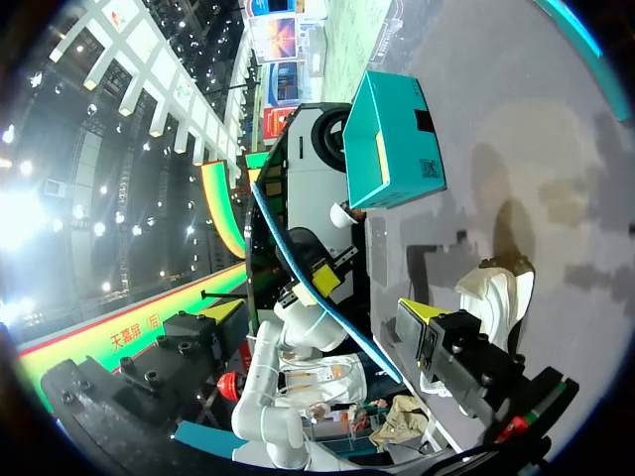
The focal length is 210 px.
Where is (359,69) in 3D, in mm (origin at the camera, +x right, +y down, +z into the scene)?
(623, -2638, 2734)

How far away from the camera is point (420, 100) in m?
0.40

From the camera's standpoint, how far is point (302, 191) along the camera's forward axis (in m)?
2.68

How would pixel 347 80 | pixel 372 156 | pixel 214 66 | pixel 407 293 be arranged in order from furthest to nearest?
1. pixel 214 66
2. pixel 347 80
3. pixel 372 156
4. pixel 407 293

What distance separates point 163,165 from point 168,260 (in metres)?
2.93

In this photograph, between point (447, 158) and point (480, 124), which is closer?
point (480, 124)

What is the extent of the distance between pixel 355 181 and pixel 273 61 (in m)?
7.76

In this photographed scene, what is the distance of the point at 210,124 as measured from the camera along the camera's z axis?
6471mm

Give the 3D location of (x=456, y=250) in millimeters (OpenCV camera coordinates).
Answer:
(278, 45, 369)

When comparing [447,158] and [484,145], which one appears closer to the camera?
[484,145]

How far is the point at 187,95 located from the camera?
4992 mm

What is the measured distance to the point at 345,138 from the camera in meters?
0.75

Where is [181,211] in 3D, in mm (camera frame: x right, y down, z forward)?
(-4653, -558, 5820)

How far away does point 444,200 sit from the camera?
405mm

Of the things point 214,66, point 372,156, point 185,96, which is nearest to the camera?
point 372,156

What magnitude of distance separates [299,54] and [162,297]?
8.66 metres

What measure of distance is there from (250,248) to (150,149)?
500.7 centimetres

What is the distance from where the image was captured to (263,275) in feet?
9.11

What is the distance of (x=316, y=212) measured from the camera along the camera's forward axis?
8.805 ft

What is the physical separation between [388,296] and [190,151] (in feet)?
25.79

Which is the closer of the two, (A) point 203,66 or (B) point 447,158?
(B) point 447,158

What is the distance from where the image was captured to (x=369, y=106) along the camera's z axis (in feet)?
1.81

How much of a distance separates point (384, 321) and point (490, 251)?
65.0 centimetres
